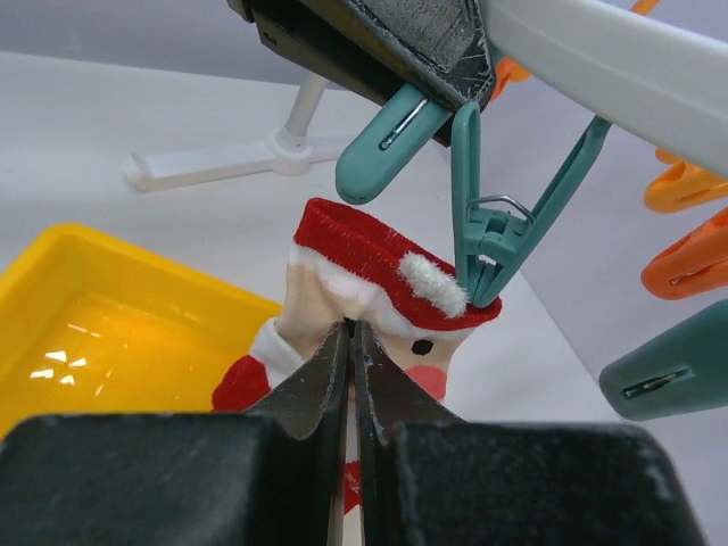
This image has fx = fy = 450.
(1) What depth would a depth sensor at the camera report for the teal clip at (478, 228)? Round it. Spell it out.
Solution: twelve centimetres
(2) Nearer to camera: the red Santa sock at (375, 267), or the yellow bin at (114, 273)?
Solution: the red Santa sock
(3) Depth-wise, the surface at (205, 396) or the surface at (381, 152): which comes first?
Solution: the surface at (381, 152)
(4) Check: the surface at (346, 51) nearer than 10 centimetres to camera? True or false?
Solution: false
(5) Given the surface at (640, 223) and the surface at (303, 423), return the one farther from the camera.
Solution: the surface at (640, 223)
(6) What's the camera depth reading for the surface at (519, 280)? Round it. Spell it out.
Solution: fifty-nine centimetres
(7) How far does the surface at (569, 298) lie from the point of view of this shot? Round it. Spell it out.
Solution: fifty-five centimetres
